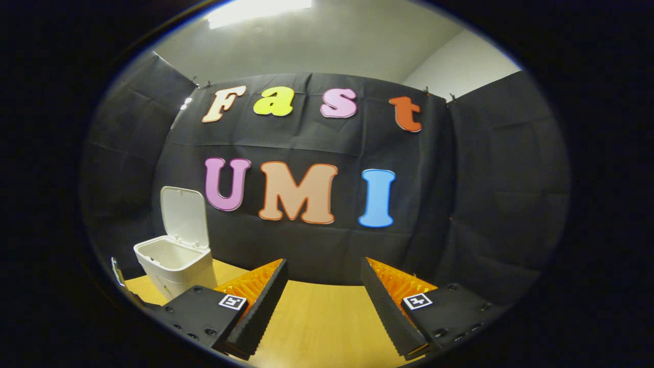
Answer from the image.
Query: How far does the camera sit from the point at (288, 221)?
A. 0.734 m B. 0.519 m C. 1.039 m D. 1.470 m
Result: A.
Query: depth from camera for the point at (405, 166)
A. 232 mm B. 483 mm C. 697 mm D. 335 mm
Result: C.
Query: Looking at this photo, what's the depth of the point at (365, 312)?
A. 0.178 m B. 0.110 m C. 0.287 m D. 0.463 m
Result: D.
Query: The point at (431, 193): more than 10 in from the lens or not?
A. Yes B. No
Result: A.
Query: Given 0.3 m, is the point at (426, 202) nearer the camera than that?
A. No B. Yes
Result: A.
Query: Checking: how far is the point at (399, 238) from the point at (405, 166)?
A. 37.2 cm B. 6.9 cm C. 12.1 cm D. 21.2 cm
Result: A.
